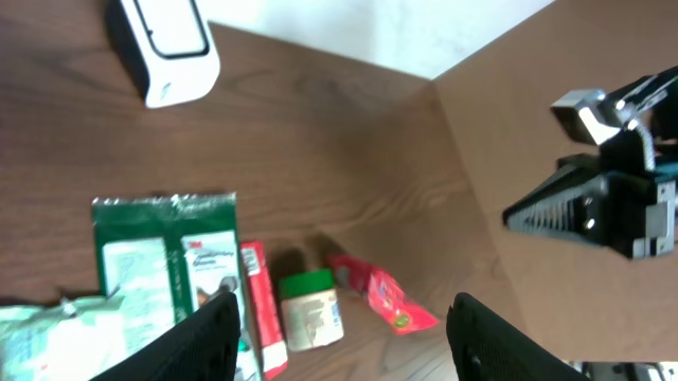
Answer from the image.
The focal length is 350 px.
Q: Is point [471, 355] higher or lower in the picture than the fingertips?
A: Point [471, 355] is lower in the picture.
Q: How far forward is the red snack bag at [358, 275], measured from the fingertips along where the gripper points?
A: 28.6 centimetres ahead.
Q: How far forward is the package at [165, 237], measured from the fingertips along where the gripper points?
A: 22.3 centimetres ahead.
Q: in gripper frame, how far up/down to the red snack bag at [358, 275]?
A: The gripper should go 22.7 centimetres down.
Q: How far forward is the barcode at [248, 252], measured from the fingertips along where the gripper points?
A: 26.9 centimetres ahead.
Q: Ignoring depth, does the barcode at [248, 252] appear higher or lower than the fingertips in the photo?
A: The barcode at [248, 252] is higher in the photo.
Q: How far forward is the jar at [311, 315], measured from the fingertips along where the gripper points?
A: 21.3 centimetres ahead.
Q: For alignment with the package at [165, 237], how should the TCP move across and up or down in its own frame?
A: It's 18.1 centimetres left and 12.6 centimetres down in the gripper's frame.
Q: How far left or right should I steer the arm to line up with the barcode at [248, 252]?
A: Best guess: 11.3 centimetres left.
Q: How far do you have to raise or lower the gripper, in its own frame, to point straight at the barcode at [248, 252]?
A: The up/down move of the end effector in its own frame that lines it up with the barcode at [248, 252] is 17.7 centimetres down.
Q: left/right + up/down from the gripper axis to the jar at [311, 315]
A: To line the gripper up with the jar at [311, 315] in its own frame, it should move 3.4 centimetres left and 22.2 centimetres down.
